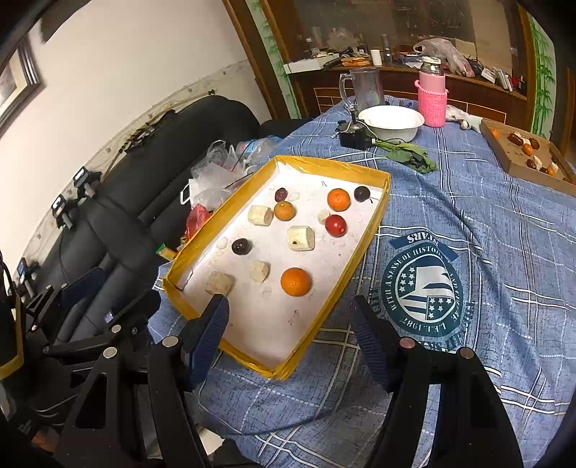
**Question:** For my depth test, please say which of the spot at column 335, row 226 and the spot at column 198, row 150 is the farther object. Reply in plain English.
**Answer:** The farther one is the spot at column 198, row 150.

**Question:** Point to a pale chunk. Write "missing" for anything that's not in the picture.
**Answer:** column 219, row 283

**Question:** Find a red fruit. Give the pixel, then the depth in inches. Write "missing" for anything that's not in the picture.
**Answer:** column 335, row 225, 11.4 inches

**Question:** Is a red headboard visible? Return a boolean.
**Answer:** false

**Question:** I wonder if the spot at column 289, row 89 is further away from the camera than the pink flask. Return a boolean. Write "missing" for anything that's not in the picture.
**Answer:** true

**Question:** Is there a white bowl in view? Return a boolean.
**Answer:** true

